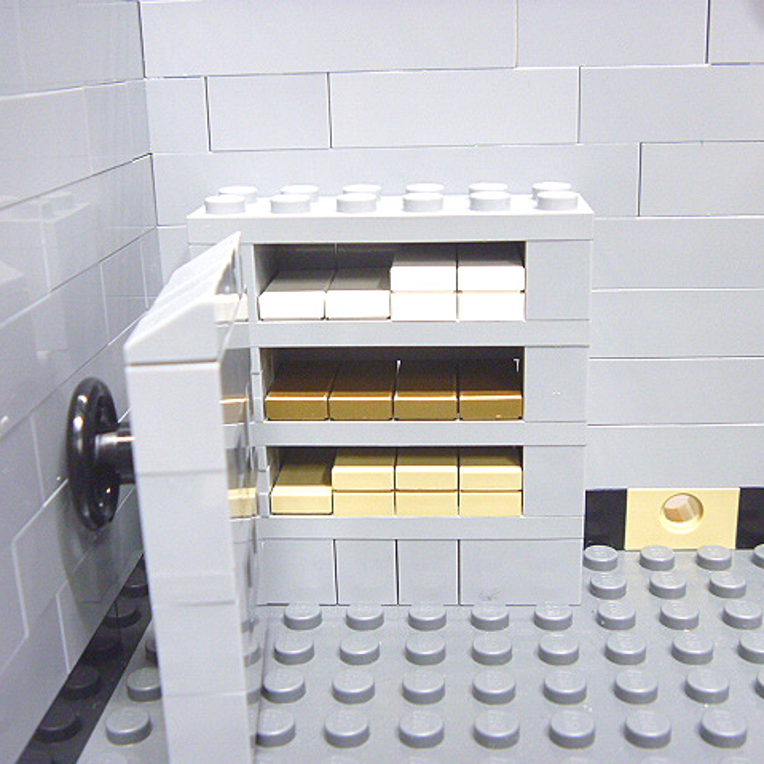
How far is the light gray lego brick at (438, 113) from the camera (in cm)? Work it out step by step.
Edges: (329, 110), (578, 106)
Physical size ≈ 3.3 cm
Size in the image = √((578 - 329)² + (110 - 106)²) = 249 px
Focal length ≈ 1030 px
Distance from the camera = focal length × physical size / size in the image = 1030 × 3.3 / 249 = 13.7 cm
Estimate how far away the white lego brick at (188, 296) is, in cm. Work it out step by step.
Edges: (238, 232), (142, 365)
Physical size ≈ 1.6 cm
Size in the image = √((238 - 142)² + (365 - 232)²) = 164 px
Distance from the camera = focal length × physical size / size in the image = 1030 × 1.6 / 164 = 10.0 cm
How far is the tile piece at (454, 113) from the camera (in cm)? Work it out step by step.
Edges: (329, 110), (578, 106)
Physical size ≈ 3.3 cm
Size in the image = √((578 - 329)² + (110 - 106)²) = 249 px
Distance from the camera = focal length × physical size / size in the image = 1030 × 3.3 / 249 = 13.7 cm
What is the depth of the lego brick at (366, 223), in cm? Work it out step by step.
Edges: (187, 223), (593, 218)
Physical size ≈ 5.1 cm
Size in the image = √((593 - 187)² + (223 - 218)²) = 406 px
Distance from the camera = focal length × physical size / size in the image = 1030 × 5.1 / 406 = 12.9 cm
